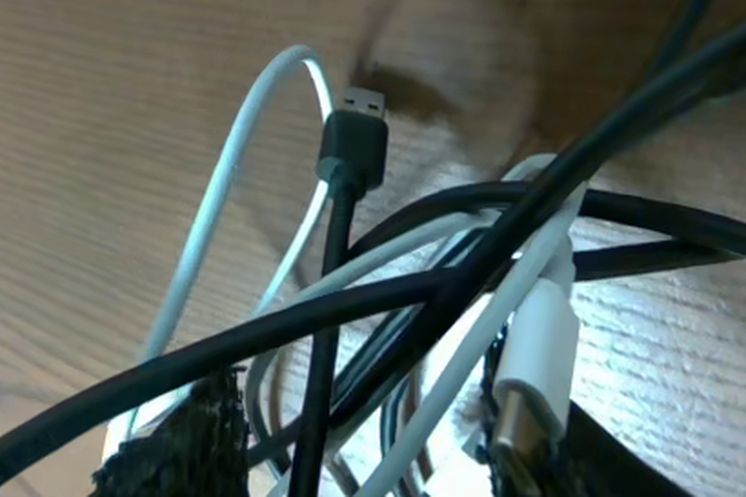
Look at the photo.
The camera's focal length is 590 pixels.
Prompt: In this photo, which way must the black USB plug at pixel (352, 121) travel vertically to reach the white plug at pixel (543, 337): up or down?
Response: Down.

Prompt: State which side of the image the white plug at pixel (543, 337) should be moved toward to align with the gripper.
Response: Left.

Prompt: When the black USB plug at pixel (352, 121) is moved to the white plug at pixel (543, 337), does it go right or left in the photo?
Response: Right.

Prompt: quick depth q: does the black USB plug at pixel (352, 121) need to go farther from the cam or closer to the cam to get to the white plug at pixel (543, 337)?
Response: Closer.

